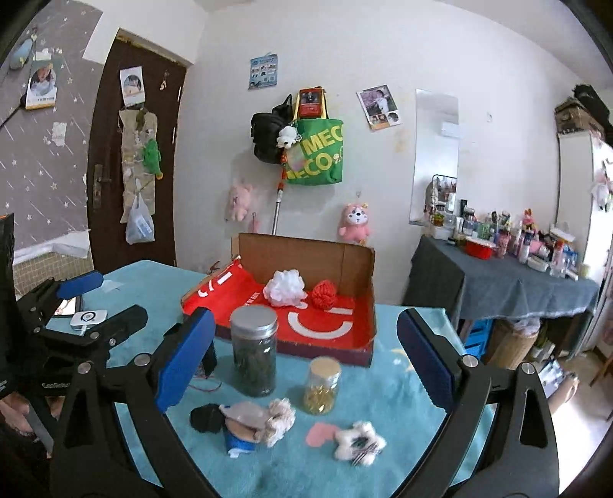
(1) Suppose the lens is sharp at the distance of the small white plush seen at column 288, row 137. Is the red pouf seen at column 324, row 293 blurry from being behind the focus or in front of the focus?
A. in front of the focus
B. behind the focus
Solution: A.
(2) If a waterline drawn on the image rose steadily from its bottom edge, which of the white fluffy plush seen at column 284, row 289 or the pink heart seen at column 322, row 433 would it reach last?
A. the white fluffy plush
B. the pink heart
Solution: A.
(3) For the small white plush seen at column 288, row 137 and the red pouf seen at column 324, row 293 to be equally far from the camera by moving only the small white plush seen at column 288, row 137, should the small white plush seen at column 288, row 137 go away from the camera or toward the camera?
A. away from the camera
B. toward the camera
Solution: B.
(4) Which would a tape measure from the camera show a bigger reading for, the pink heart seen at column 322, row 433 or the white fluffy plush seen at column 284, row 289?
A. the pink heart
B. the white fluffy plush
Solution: B.
